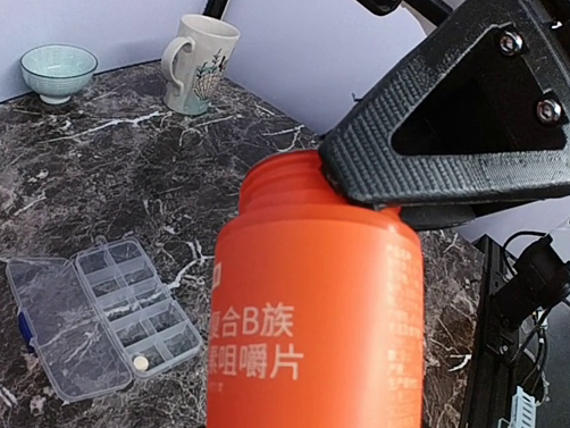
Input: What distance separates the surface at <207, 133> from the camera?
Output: 56.3 cm
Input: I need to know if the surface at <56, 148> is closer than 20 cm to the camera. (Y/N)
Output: N
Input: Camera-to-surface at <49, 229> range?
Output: 33.6 cm
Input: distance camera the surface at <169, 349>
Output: 30.5 cm
